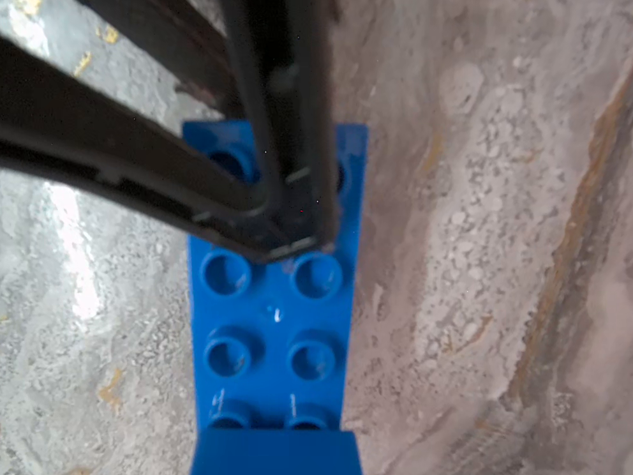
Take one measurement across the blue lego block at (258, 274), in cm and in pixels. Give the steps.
Physical span ≈ 3.0 cm
Opposite edges: (189, 269), (353, 283)
Span in the image = √((353 − 189)² + (283 − 269)²) = 165 px
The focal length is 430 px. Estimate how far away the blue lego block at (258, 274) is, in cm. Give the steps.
Distance = focal length × physical span / span in the image = 430 × 3.0 / 165 = 7.8 cm
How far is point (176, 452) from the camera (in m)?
0.148
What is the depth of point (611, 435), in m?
0.138
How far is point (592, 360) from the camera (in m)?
0.128
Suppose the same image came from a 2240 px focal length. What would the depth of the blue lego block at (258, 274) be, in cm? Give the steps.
Distance = focal length × physical span / span in the image = 2240 × 3.0 / 165 = 40.7 cm
